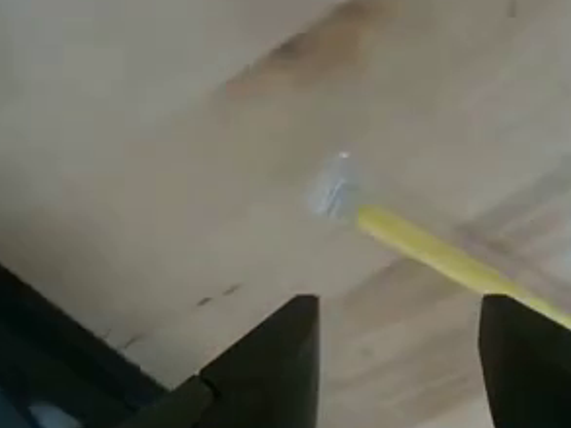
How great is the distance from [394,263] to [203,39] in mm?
71

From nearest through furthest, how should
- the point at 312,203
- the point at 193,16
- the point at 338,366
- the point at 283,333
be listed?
the point at 283,333 < the point at 193,16 < the point at 312,203 < the point at 338,366

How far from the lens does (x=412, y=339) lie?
0.575 feet

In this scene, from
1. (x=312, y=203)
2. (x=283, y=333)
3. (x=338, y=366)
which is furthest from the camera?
(x=338, y=366)

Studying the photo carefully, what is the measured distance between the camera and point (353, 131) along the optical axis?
0.132m

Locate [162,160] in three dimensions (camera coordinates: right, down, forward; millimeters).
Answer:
(-26, -12, 140)

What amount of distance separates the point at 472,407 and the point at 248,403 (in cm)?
14.9

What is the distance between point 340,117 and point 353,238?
0.034 meters

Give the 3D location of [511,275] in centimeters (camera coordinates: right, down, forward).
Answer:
(5.8, 1.6, 15.7)

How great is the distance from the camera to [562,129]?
0.129 m

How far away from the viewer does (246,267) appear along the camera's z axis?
0.159m

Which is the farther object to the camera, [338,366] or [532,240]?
[338,366]

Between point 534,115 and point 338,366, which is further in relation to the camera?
point 338,366

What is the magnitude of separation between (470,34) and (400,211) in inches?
1.76

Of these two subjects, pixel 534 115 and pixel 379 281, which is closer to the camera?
pixel 534 115

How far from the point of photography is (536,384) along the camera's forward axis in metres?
0.079

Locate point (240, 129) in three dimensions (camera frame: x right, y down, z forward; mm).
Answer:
(-9, -18, 133)

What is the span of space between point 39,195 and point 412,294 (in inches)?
3.66

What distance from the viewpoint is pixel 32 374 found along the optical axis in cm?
16.5

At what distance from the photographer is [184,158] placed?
5.47 inches

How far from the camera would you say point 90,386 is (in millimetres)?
170

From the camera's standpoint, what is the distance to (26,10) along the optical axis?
0.392 ft
